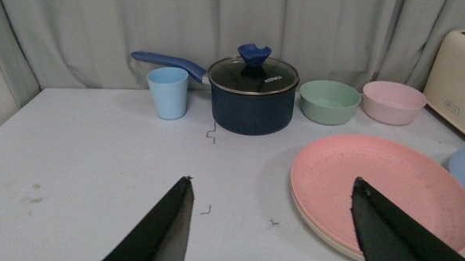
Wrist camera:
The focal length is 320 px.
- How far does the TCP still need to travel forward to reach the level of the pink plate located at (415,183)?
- ~26.5cm.
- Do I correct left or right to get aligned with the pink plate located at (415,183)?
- Right.
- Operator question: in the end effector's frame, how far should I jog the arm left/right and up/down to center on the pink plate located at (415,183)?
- Right by 25.0cm, down by 24.6cm.
